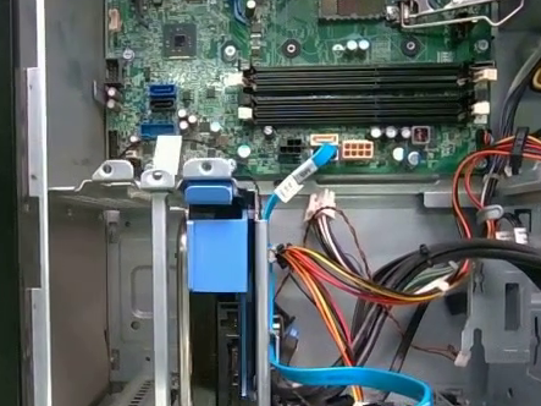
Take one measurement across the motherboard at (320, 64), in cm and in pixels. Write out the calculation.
Actual size ~ 23.4 cm
Edges: (108, 64), (487, 64)
Size in the image = 487 - 108 = 379 px
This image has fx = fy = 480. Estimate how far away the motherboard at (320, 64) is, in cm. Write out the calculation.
Distance from the camera = focal length * actual size / size in the image = 480 * 23.4 / 379 = 29.6 cm
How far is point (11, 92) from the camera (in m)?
0.160
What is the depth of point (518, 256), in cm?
22.8
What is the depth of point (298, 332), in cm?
32.6
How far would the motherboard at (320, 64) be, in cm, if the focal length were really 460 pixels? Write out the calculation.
Distance from the camera = focal length * actual size / size in the image = 460 * 23.4 / 379 = 28.4 cm
